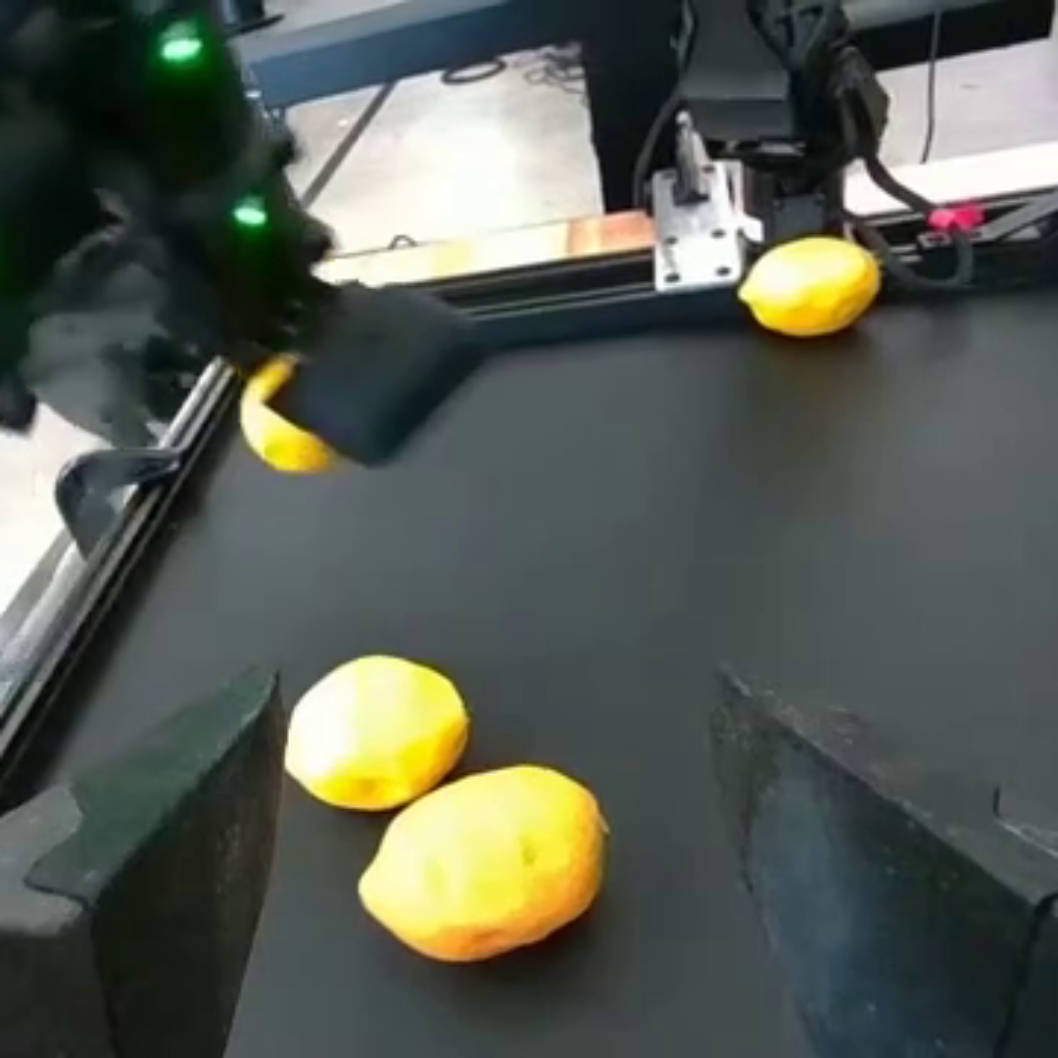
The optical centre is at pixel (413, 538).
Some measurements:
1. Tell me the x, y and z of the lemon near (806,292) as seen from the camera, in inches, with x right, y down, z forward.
(8.4, -5.3, 20.3)
